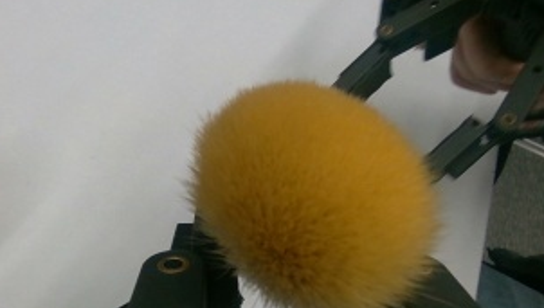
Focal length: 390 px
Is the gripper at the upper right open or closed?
It is open, with its two fingers spread apart.

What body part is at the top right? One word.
Hand

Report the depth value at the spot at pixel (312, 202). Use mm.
Close to 60mm.

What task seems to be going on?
Handling a fuzzy yellow object

